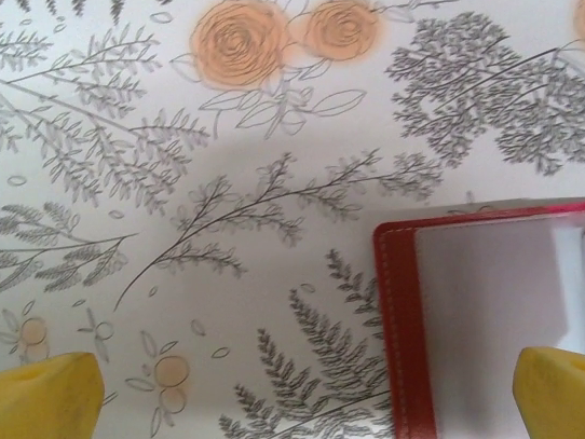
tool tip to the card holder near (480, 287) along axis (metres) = 0.049
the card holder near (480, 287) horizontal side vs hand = right
